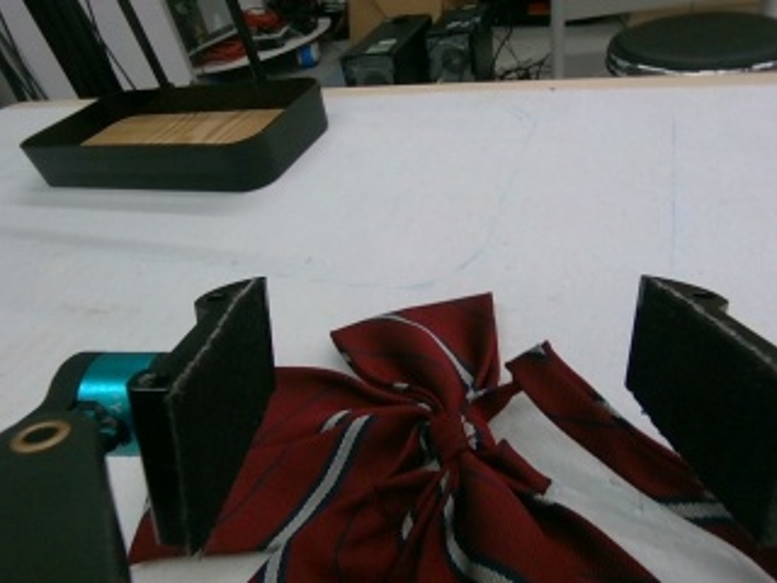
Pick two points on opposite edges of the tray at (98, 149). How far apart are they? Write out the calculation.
Real span ≈ 20.1 cm
Edge pixels: (25, 152), (323, 130)
Span in pixels = √((323 - 25)² + (152 - 130)²) = 299 px
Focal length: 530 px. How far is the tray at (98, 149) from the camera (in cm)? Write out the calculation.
Depth = focal length × real span / span in pixels = 530 × 20.1 / 299 = 35.6 cm
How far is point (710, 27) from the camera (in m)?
1.000
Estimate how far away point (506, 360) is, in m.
0.168
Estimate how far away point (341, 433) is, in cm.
15.6
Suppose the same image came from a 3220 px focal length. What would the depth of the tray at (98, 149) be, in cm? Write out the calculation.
Depth = focal length × real span / span in pixels = 3220 × 20.1 / 299 = 216.5 cm
